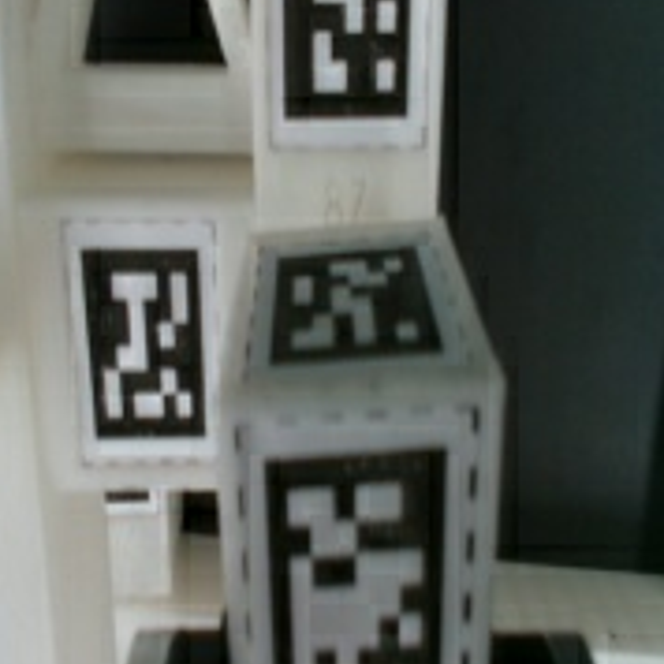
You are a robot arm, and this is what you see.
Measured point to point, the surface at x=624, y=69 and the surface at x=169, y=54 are 144 millimetres apart.
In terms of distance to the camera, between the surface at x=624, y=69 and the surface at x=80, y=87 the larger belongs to the surface at x=624, y=69.
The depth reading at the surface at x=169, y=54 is 180 millimetres.
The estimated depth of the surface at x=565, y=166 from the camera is 199 millimetres.
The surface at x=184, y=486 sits 108 millimetres from the camera.
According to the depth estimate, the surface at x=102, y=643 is 135 millimetres from the camera.
